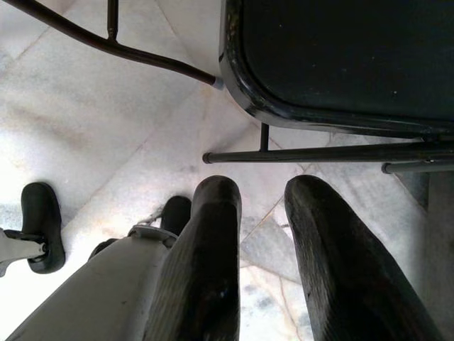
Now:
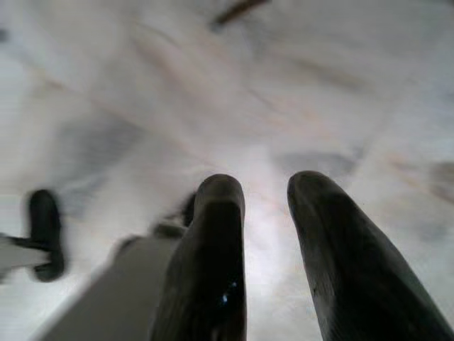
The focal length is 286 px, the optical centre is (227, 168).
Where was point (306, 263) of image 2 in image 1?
on the gripper
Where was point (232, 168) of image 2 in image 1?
hidden
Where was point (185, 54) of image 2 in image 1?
hidden
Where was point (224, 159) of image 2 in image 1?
hidden
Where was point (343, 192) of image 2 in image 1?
on the gripper
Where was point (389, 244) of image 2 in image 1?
on the gripper
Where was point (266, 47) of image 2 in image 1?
hidden
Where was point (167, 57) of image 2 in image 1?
hidden
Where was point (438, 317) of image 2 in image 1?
on the gripper
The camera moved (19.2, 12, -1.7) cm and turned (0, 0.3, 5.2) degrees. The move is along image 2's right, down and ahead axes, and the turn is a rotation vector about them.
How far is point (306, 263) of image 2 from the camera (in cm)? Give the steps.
Match in image 1: it moves with the camera, so can't triangulate
Depth by eye ≈ 7.7 cm
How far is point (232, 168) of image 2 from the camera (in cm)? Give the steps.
Match in image 1: hidden, so can't triangulate
Depth by eye ≈ 64.3 cm
